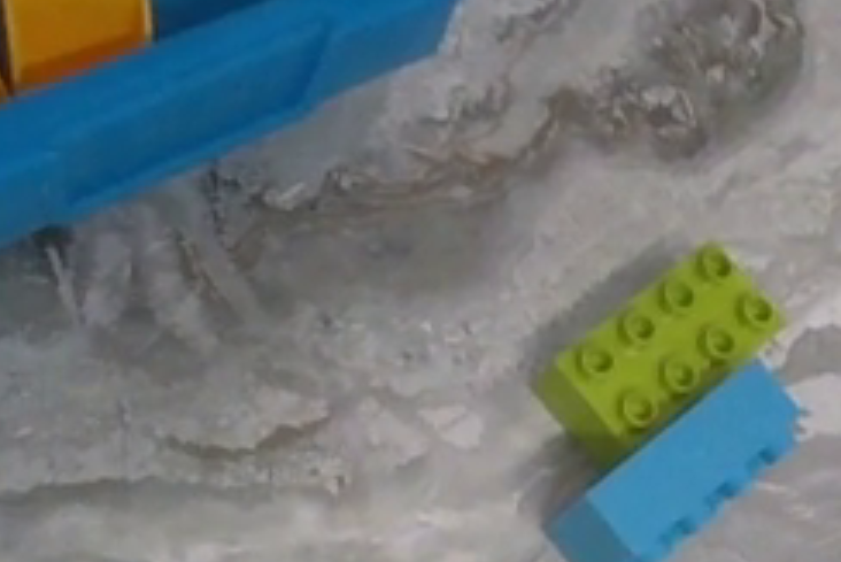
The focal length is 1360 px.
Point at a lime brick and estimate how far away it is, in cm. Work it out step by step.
Pixel: (697, 322)
Opposite edges: (566, 427), (749, 281)
Span in the image = √((749 − 566)² + (427 − 281)²) = 234 px
True span ≈ 6.5 cm
Distance = focal length × true span ÷ span in the image = 1360 × 6.5 ÷ 234 = 37.8 cm
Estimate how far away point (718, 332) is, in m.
0.357
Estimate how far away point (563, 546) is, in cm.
34.4
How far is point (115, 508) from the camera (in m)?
0.315
